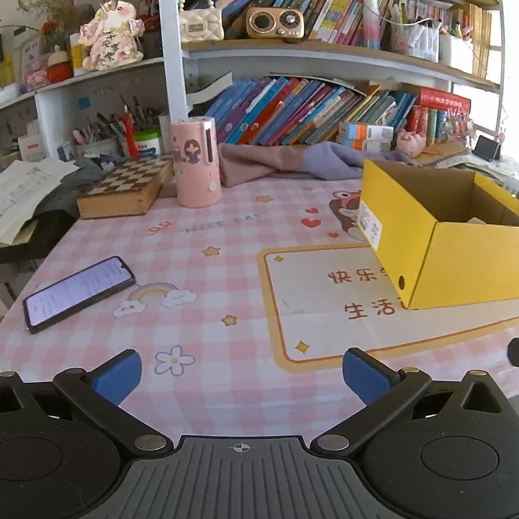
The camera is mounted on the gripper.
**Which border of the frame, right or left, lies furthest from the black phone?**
right

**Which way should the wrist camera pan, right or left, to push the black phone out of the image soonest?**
right

